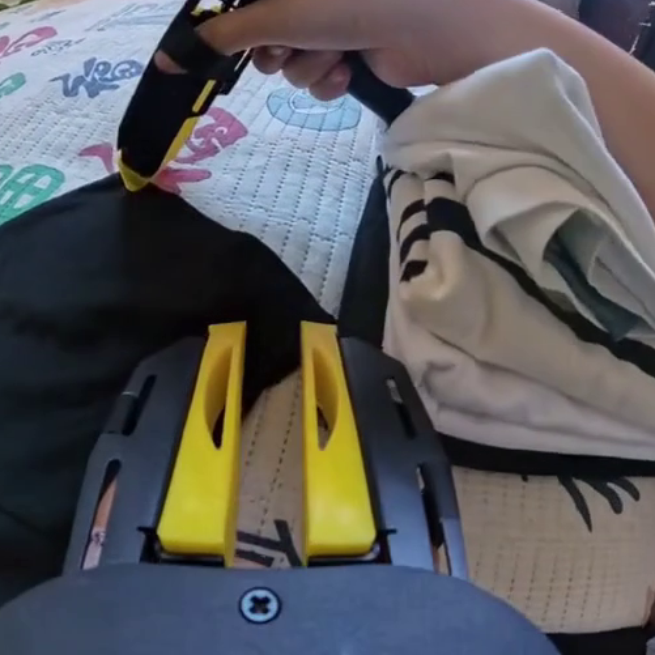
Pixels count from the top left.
Answer this for the image: pixel (69,54) closer to the camera than pixel (300,271)?
Options: No | Yes
No
Which is closer to the camera if you compare pixel (254,184) and pixel (275,113)?
Options: pixel (254,184) | pixel (275,113)
pixel (254,184)
Pixel (434,246) — depth?
Options: 6.6cm | 12.5cm
12.5cm
I'd like to know the distance between pixel (24,402) and pixel (275,113).
Options: 29.8cm | 46.3cm
29.8cm
Say the depth of pixel (24,402).
Options: 7.1cm | 14.1cm
14.1cm
